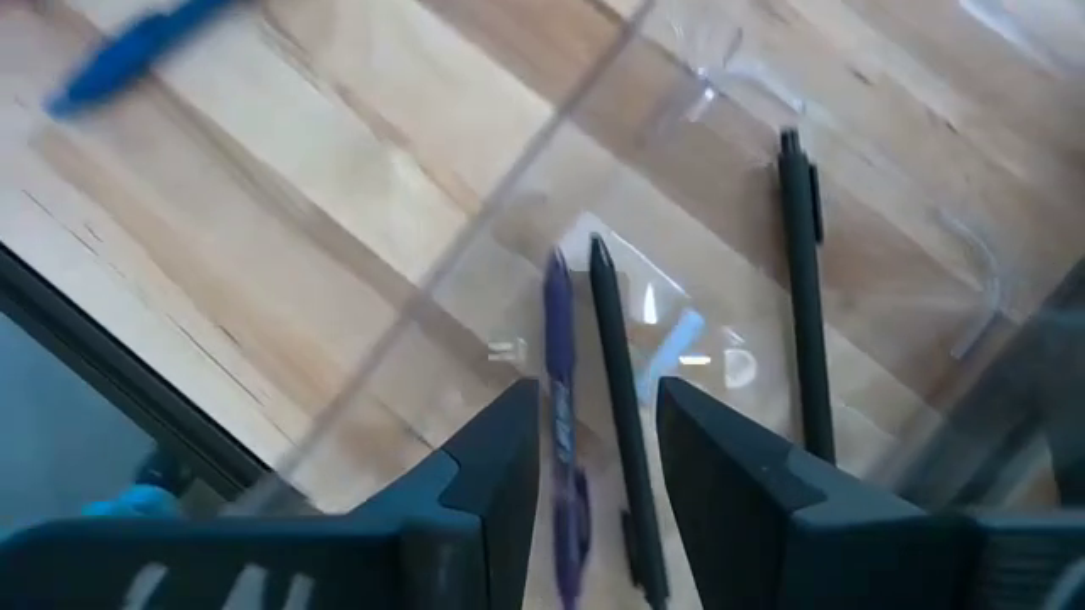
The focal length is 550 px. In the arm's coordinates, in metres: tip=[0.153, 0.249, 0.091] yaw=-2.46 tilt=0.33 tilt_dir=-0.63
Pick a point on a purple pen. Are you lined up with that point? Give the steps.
Purple pen: at (556, 366)
Where the gripper would land: (604, 347)
Offset right in the picture ≈ -0.018 m
Offset up in the picture ≈ -0.008 m
Picture right, in the arm's axes = (cos(yaw), sin(yaw)) = (cos(-2.46), sin(-2.46)) = (-0.777, -0.630)
Picture up, in the arm's axes = (-sin(yaw), cos(yaw)) = (0.630, -0.777)
Move = offset right × picture right + offset up × picture up = -0.018 × (-0.777, -0.630) + (-0.008) × (0.630, -0.777) = (0.009, 0.018) m
Goal = tip + move = (0.153, 0.249) + (0.009, 0.018) = (0.162, 0.267) m
Length of the move = √(0.009² + 0.018²) = 0.02012 m
Lined up (within 0.02 m)? 0.02012 ≥ 0.02, so no
